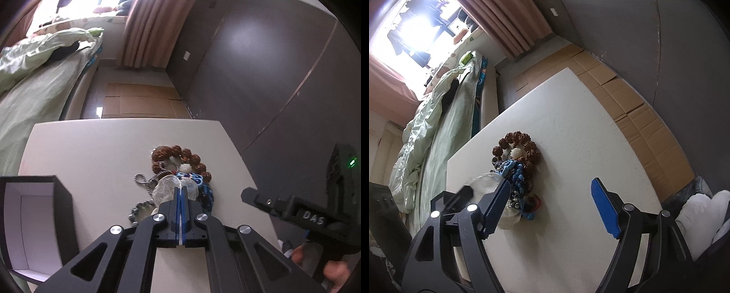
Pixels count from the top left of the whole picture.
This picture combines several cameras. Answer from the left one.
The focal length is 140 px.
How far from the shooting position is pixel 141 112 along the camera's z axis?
3.086 ft

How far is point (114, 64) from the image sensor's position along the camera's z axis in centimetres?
122.5

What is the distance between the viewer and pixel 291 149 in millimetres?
443

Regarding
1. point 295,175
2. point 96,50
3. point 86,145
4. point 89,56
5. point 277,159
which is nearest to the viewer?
point 86,145

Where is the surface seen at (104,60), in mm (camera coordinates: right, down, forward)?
(-878, -1080, 1126)

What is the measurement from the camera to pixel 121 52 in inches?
41.92

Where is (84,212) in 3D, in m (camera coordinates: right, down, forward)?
(-0.121, 0.074, 0.134)

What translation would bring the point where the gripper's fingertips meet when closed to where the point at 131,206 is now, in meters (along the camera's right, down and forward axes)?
(-0.064, 0.033, 0.034)

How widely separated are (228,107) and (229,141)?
1.713 feet

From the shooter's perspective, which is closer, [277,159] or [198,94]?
[277,159]

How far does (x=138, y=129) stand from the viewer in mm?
245

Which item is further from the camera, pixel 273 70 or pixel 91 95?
pixel 91 95

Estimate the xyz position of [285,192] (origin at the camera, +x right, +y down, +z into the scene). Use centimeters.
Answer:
(46.1, 16.7, 46.4)

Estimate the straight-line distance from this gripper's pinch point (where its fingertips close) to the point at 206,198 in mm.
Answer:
58

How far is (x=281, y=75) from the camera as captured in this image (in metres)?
0.420

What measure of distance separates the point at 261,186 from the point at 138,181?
617 mm

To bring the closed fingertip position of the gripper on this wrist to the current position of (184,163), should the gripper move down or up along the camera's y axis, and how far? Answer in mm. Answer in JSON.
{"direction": "up", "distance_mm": 21}

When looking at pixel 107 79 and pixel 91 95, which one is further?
pixel 107 79

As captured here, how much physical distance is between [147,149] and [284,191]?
23.32 inches

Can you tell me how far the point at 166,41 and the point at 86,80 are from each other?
3.277ft

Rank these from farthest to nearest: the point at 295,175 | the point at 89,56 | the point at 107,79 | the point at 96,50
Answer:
the point at 107,79 → the point at 96,50 → the point at 89,56 → the point at 295,175

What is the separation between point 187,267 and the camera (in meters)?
0.135

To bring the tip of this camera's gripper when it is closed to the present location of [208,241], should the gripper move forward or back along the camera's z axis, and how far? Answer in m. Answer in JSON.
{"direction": "back", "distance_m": 0.067}

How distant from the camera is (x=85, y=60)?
1.647 feet

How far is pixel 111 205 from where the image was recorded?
0.154 metres

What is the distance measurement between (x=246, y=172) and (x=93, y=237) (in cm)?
29.4

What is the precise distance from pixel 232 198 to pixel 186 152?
11.5cm
